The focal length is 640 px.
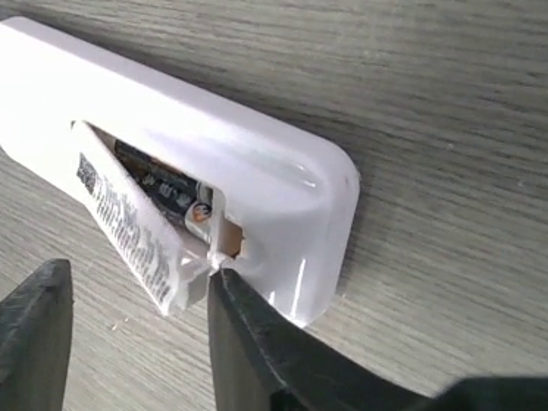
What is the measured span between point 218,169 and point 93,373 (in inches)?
6.29

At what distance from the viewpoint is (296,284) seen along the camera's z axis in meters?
0.15

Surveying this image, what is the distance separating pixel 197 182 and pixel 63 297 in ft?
0.15

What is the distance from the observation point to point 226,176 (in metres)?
0.15

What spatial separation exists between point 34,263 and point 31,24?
114 mm

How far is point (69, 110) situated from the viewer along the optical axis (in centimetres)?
17.1

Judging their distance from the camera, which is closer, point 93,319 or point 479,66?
point 479,66

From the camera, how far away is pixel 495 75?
12.5cm

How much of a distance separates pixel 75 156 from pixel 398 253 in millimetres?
89

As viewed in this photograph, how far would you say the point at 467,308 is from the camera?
5.86 inches

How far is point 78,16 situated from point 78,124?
37mm

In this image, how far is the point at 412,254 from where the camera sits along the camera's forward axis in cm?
15.1

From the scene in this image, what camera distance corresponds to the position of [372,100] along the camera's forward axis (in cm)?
14.1

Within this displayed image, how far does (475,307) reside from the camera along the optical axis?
147 millimetres

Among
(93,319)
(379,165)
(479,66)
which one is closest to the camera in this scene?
(479,66)

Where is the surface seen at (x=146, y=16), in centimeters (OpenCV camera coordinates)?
(-3.4, -5.1, 16.8)

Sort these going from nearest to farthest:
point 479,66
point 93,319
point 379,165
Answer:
point 479,66 < point 379,165 < point 93,319

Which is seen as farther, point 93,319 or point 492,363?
point 93,319

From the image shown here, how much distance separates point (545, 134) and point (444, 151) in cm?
1.9

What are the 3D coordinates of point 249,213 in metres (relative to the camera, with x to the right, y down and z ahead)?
(-0.006, 0.002, 0.146)

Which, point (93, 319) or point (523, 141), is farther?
point (93, 319)

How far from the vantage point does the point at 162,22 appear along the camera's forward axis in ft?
0.54

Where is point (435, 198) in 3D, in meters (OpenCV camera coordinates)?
(0.033, -0.001, 0.142)
